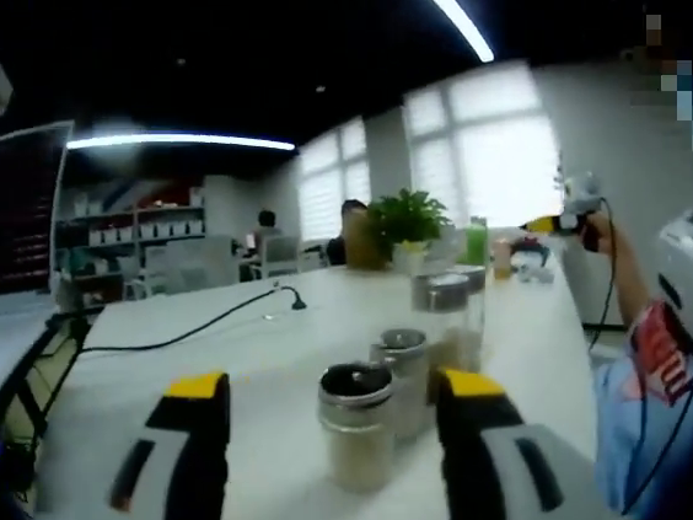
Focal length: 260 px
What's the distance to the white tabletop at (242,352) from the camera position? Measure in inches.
Around 14.3 in.
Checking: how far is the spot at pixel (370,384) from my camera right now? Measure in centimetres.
Around 12.3 cm.
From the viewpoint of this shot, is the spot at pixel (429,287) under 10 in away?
Yes.
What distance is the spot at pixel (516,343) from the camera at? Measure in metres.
Around 0.300 m.
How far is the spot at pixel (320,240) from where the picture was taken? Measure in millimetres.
Around 4197 mm.
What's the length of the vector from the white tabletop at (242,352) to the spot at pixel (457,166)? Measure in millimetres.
Around 2700 mm.
